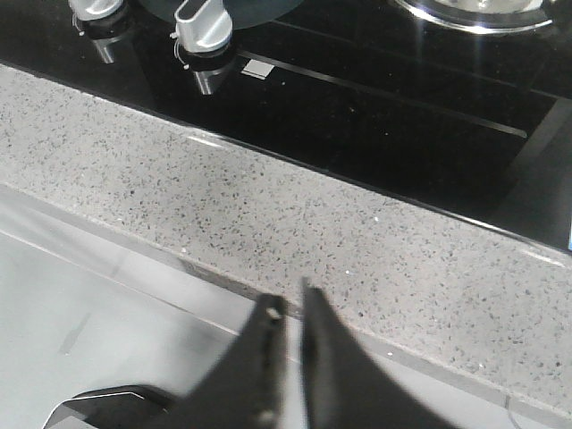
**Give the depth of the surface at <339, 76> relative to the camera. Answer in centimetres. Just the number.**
31.8

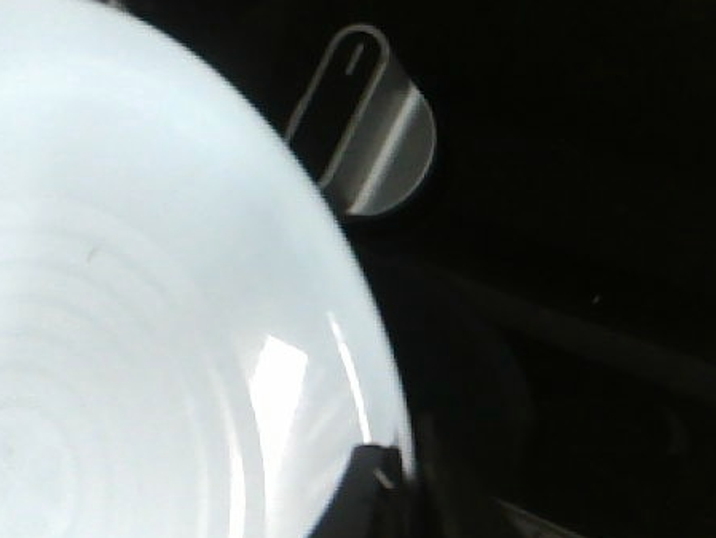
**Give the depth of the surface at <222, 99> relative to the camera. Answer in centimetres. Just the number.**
14.1

